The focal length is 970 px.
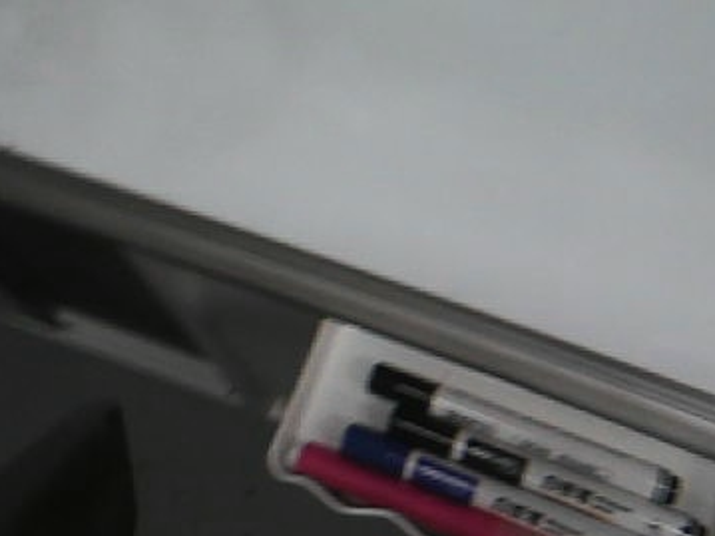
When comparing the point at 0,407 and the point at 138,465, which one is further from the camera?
the point at 0,407

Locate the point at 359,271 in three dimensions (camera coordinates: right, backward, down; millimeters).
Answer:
(1, -308, 1)

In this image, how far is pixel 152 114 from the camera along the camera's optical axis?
0.312 m

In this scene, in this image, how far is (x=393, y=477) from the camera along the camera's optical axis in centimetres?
44.0

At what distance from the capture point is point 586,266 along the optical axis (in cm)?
27.6

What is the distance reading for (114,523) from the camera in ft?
0.336

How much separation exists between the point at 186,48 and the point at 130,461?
0.213 metres

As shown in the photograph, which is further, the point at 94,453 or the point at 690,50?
the point at 690,50

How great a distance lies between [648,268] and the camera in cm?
26.8

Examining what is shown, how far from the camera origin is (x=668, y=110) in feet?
0.810

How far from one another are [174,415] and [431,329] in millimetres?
919

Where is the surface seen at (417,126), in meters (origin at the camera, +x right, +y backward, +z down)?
(0.017, -0.278, -0.041)

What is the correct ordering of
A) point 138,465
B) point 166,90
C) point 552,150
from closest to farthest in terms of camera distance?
1. point 138,465
2. point 552,150
3. point 166,90

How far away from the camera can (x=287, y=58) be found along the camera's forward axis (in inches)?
11.21

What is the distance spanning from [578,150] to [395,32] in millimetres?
60

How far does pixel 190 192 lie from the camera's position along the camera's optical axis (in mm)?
320

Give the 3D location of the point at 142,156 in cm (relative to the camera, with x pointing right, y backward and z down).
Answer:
(-6.9, -32.1, -3.6)

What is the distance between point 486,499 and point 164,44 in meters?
0.241

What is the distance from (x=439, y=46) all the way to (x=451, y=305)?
81mm

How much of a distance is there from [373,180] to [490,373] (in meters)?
0.070

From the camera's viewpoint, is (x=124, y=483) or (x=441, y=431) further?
(x=441, y=431)

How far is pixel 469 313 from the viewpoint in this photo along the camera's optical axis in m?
0.298

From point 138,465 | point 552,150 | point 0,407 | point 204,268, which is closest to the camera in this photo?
point 138,465
